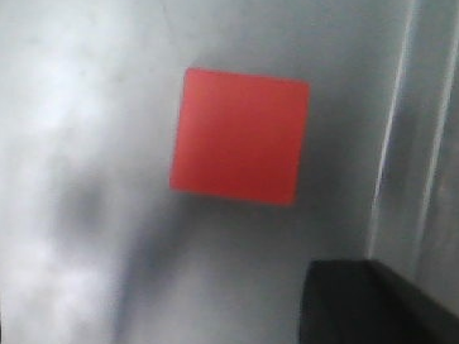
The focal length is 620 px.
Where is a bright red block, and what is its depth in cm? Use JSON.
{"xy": [242, 120], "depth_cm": 18.7}
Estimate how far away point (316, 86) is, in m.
0.22
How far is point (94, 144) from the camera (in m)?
0.23
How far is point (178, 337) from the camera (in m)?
0.23
